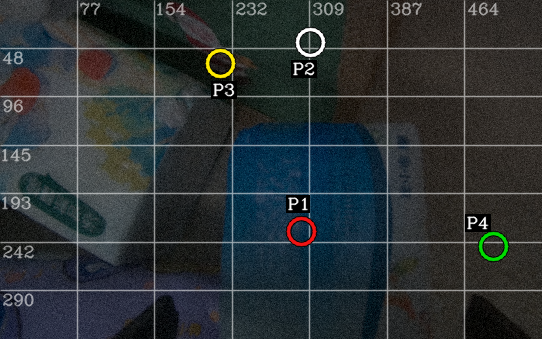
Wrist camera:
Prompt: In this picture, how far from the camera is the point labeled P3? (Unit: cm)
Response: Approximately 18.8 centimeters.

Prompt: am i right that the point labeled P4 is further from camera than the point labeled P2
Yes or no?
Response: Yes.

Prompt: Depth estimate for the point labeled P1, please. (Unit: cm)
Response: Approximately 8.7 centimeters.

